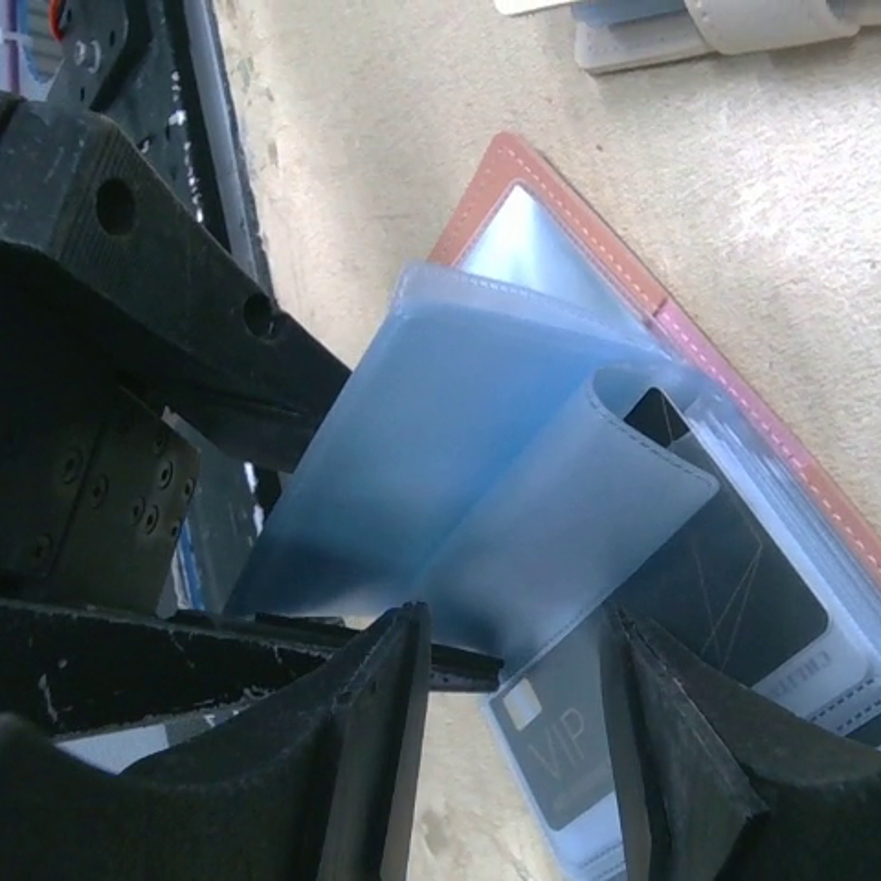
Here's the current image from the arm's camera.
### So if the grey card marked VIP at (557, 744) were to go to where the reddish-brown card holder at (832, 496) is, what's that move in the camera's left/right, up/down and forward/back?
5 centimetres to the right; 6 centimetres up; 3 centimetres back

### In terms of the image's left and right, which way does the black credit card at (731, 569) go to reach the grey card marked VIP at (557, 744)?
left

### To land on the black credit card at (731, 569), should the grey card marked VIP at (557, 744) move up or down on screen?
up

